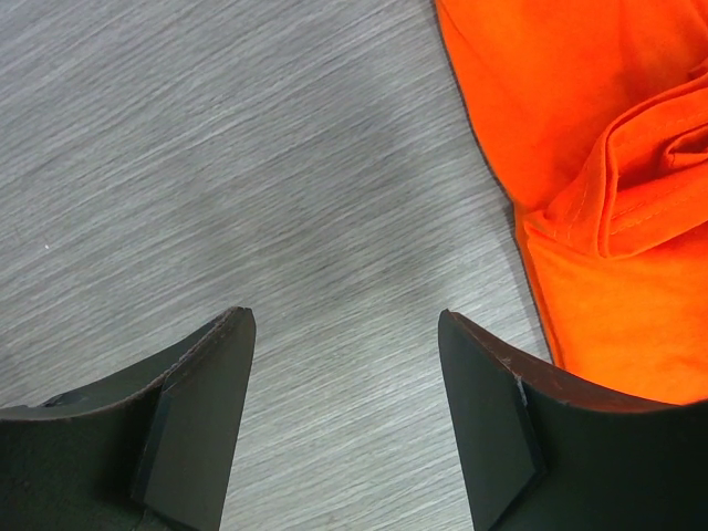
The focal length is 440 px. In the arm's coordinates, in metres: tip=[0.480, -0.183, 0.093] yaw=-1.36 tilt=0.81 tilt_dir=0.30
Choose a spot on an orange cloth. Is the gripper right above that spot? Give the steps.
Orange cloth: at (586, 91)
Going straight down, the gripper lands at: (359, 293)
Gap right in the image ~ 0.103 m
Gap up in the image ~ 0.096 m
Image right, in the arm's axes = (cos(yaw), sin(yaw)) = (cos(-1.36), sin(-1.36)) = (0.209, -0.978)
Image up, in the arm's axes = (-sin(yaw), cos(yaw)) = (0.978, 0.209)
Move = gap right * image right + gap up * image up = 0.103 * (0.209, -0.978) + 0.096 * (0.978, 0.209) = (0.115, -0.081) m
Goal = tip + move = (0.480, -0.183) + (0.115, -0.081) = (0.595, -0.264) m
Length of the move = sqrt(0.115**2 + (-0.081)**2) = 0.141 m
Lined up (within 0.02 m)? 0.141 >= 0.02, so no
